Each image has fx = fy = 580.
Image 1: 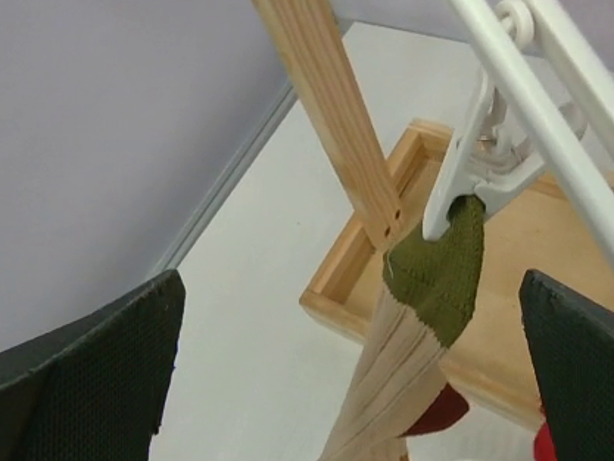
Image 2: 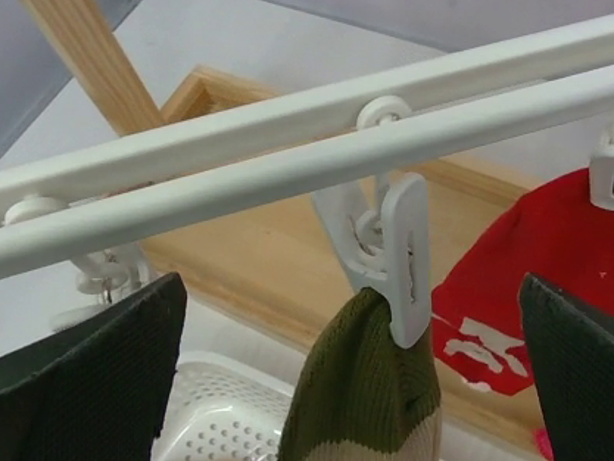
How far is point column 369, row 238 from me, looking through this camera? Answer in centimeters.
13.6 centimeters.
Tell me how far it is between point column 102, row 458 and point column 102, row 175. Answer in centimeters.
5.1 centimeters.
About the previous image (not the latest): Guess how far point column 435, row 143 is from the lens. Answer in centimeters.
60.5 centimeters.
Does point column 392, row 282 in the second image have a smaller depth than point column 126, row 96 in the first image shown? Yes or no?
Yes.
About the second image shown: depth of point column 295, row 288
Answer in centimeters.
57.8 centimeters.
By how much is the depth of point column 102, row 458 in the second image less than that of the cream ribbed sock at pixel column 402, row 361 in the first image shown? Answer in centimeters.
12.2 centimeters.
